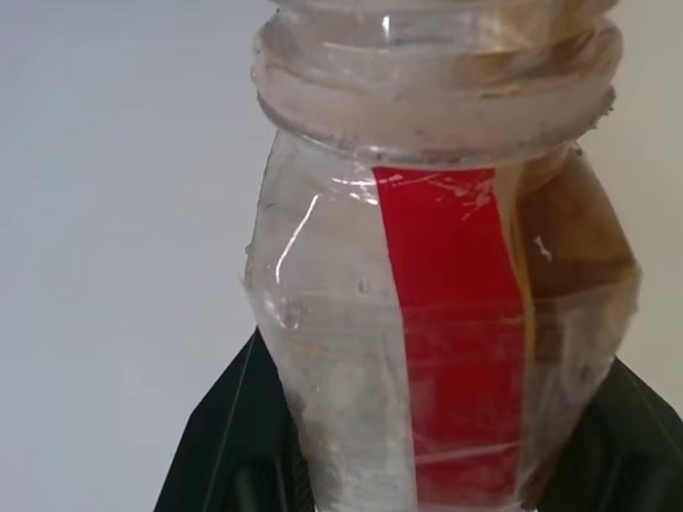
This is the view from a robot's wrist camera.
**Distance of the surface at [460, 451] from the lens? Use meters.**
The camera is 0.061 meters from the surface at [460, 451].

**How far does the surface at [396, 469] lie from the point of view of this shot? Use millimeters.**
The camera is 64 millimeters from the surface at [396, 469].

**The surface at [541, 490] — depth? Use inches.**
Looks like 2.8 inches.

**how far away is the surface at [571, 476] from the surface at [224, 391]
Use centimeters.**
It comes to 4.9 centimeters.

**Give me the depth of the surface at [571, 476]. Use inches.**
Estimated at 2.7 inches.

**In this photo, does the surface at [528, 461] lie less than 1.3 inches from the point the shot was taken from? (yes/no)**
No

